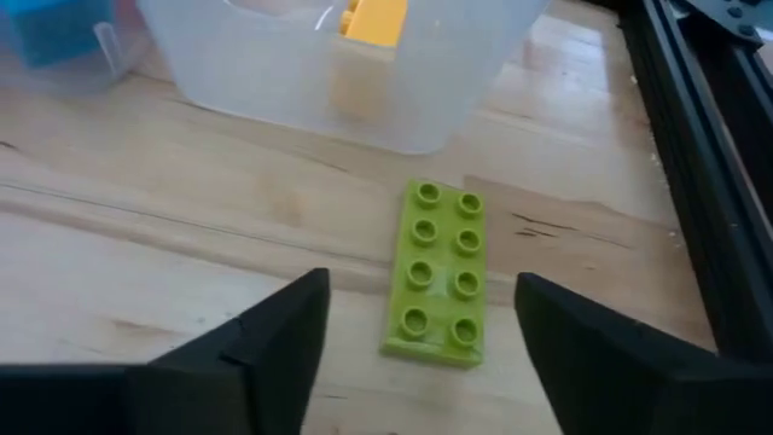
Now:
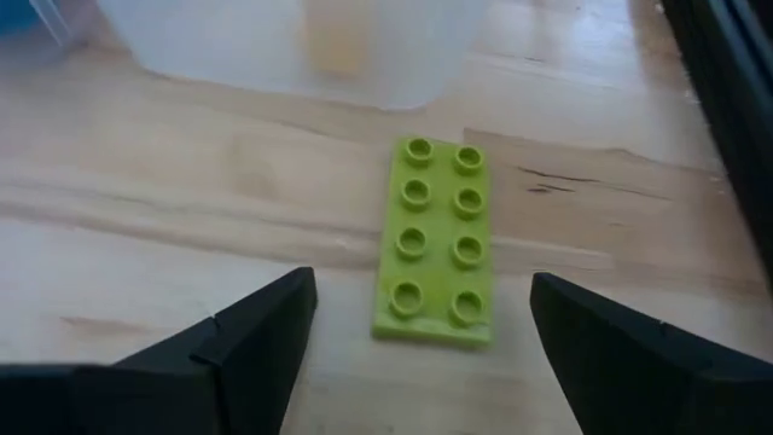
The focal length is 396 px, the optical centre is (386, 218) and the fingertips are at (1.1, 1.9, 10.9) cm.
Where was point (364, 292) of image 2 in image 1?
[377, 315]
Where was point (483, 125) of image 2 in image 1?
[482, 173]
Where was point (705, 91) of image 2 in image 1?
[668, 156]
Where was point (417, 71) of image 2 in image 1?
[429, 124]
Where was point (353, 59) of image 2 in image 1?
[375, 109]
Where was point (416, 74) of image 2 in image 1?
[427, 125]
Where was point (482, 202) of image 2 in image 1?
[479, 243]
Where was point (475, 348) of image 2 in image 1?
[469, 369]
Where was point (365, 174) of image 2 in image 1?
[379, 210]
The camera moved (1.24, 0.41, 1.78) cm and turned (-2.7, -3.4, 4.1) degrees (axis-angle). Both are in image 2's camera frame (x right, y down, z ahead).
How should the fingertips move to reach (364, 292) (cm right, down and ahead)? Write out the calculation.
Match in image 1: (377, 315)
Lens distortion: small
With the camera's turn undone = (377, 315) rotated by (2.7, 3.4, -4.1) degrees = (407, 295)
Shift in x = 407 - 364 = 43 px
Pixels from centre = 407 - 386 = 21 px
Depth = (focal length · move right - pixels from centre · move ahead) / shift = (396 · 1.24 - 21 · 1.78) / 43 = (491.04 - 37.38) / 43 = 453.66 / 43 = 10.6 cm
Right of the camera = (x - centre x) · depth / focal length = (364 - 386) · 10.6 / 396 = -0.6 cm
Down from the camera = (y - centre y) · depth / focal length = (292 - 218) · 10.6 / 396 = 2.0 cm
From the fingertips = (right, down, depth) - fingertips = (-0.6, 2.0, 10.6) - (1.1, 1.9, 10.9) = (-1.7, 0.1, -0.3) cm
Would closing now pinch that exact spot? yes
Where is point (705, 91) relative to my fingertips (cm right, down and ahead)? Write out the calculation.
Match in image 1: (668, 156)
Lens distortion: small, but the parallax is too slight for a reliable depth
Estimated depth ≈ 16.3 cm
Right of the camera ≈ 13.3 cm
Down from the camera ≈ -5.3 cm
From the fingertips = (right, down, depth) - fingertips = (13.3, -5.3, 16.3) - (1.1, 1.9, 10.9) = (12.2, -7.2, 5.4) cm
Would closing now pinch that exact spot? no
